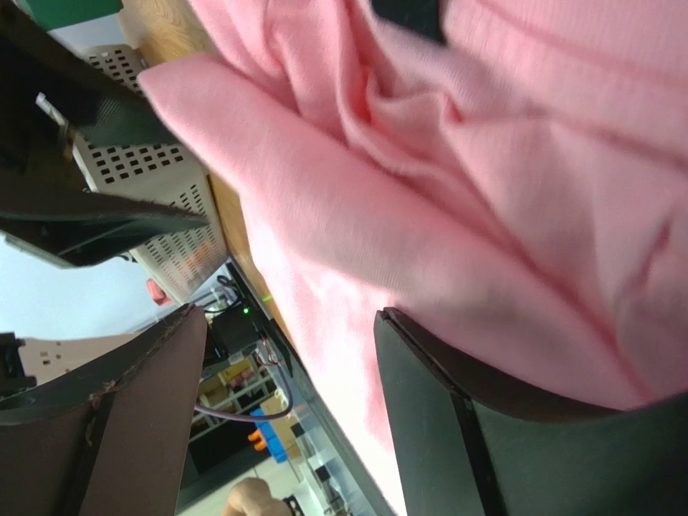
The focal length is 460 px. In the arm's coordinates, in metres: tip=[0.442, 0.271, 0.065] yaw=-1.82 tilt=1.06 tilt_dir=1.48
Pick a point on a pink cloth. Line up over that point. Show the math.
Pink cloth: pixel (537, 193)
Going straight down, the gripper lands at: (398, 251)
Error right in the image ≈ 0.030 m
Error up in the image ≈ 0.065 m
Image right, in the arm's axes = (cos(yaw), sin(yaw)) = (cos(-1.82), sin(-1.82)) = (-0.247, -0.969)
Image up, in the arm's axes = (-sin(yaw), cos(yaw)) = (0.969, -0.247)
Move = error right × image right + error up × image up = 0.030 × (-0.247, -0.969) + 0.065 × (0.969, -0.247) = (0.056, -0.045) m
Goal = tip + move = (0.442, 0.271) + (0.056, -0.045) = (0.498, 0.226) m
Length of the move = √(0.056² + (-0.045)²) = 0.072 m
Already lined up (within 0.02 m)? 0.072 ≥ 0.02, so no
